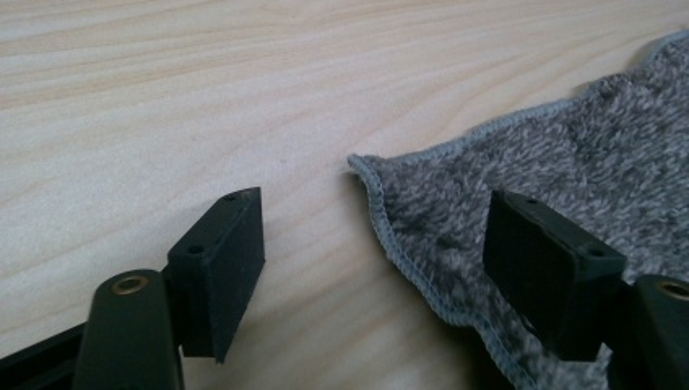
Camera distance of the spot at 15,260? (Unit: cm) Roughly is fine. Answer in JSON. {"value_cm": 9}
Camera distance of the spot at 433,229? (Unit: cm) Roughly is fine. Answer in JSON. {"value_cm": 10}
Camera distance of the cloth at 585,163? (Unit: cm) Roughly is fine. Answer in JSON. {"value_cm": 15}
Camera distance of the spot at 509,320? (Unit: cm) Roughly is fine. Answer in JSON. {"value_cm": 9}
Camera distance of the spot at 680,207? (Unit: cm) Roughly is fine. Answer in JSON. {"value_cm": 15}
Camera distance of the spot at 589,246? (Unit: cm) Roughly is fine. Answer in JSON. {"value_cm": 7}
